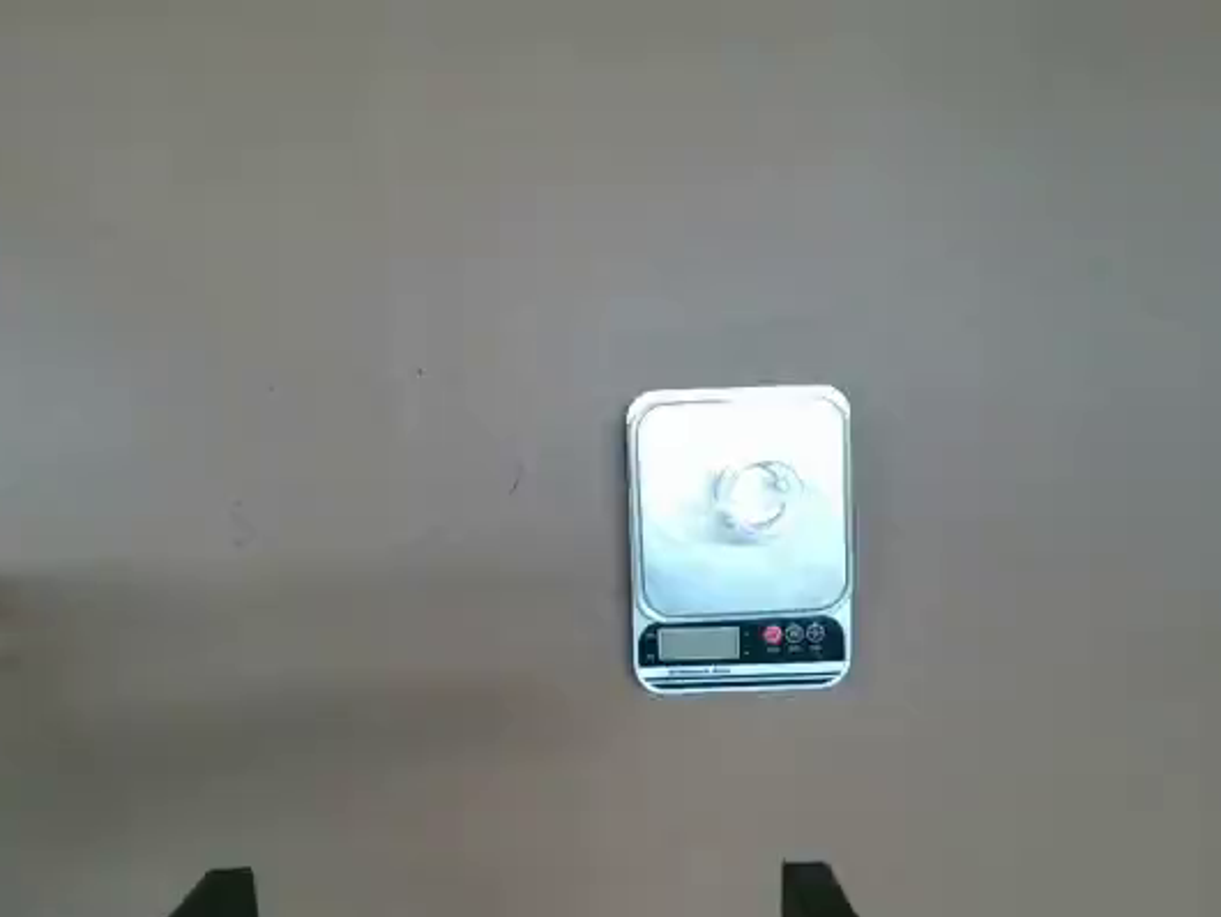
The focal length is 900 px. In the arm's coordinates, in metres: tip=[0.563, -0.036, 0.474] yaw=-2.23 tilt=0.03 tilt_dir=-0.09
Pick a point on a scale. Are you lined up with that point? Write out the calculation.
Scale: at (740, 471)
Where the gripper would land: (576, 573)
Offset right in the image ≈ 0.107 m
Offset up in the image ≈ 0.070 m
Image right, in the arm's axes = (cos(yaw), sin(yaw)) = (cos(-2.23), sin(-2.23)) = (-0.612, -0.790)
Image up, in the arm's axes = (-sin(yaw), cos(yaw)) = (0.790, -0.612)
Move = offset right × image right + offset up × image up = 0.107 × (-0.612, -0.790) + 0.070 × (0.790, -0.612) = (-0.010, -0.127) m
Target = tip + move = (0.563, -0.036) + (-0.010, -0.127) = (0.553, -0.163) m
Distance to move = √((-0.010)² + (-0.127)²) = 0.127 m
Lined up (within 0.02 m)? 0.127 ≥ 0.02, so no
